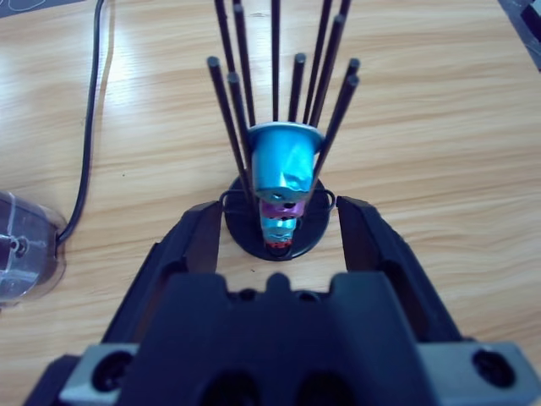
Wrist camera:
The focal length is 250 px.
the blue coffee capsule at (284,147) span across: 2.5 cm
